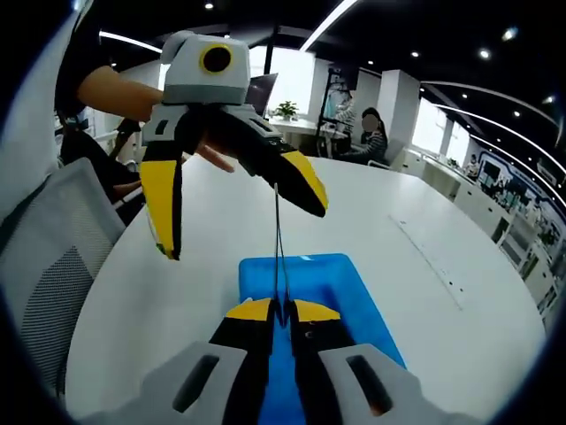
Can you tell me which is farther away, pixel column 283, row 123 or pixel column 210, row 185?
pixel column 283, row 123
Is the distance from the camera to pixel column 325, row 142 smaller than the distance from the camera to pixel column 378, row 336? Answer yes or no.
no
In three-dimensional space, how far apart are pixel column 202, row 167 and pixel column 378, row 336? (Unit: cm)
58.1
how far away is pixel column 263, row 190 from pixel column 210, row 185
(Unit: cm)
13.2
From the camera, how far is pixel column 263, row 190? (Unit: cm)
43.7
